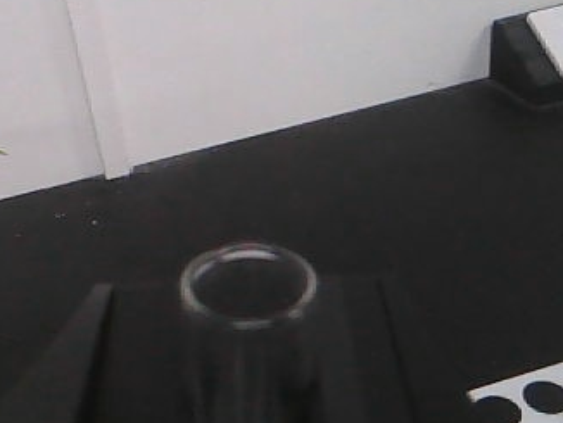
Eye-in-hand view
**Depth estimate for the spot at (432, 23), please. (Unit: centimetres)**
90.8 centimetres

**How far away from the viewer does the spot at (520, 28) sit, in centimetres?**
91.8 centimetres

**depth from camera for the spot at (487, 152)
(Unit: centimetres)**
83.6 centimetres

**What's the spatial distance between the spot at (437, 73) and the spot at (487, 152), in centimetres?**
14.7 centimetres

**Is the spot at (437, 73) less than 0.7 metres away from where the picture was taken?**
No

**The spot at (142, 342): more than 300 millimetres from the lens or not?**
No

